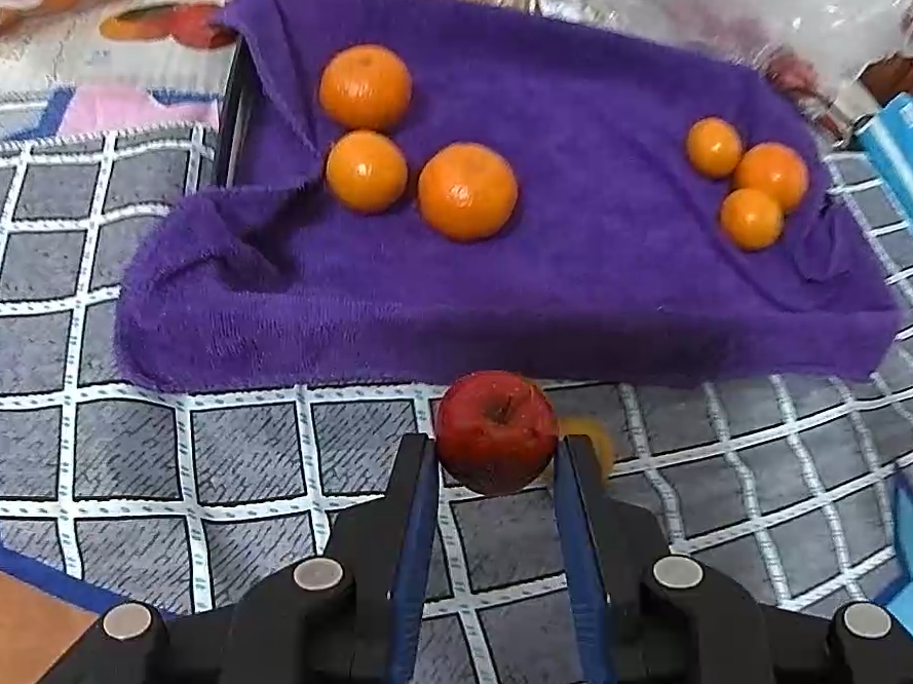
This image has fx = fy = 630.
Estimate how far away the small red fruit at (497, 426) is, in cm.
12.2
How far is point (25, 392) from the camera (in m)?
0.166
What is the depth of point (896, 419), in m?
0.278
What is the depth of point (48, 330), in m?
0.182
